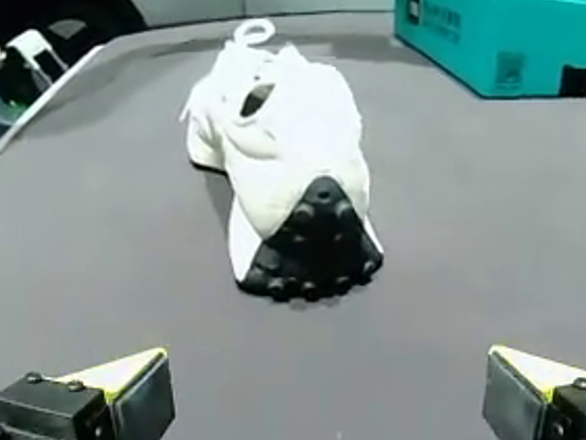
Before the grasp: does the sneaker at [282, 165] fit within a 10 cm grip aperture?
Yes.
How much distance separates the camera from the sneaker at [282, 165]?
0.225 m.
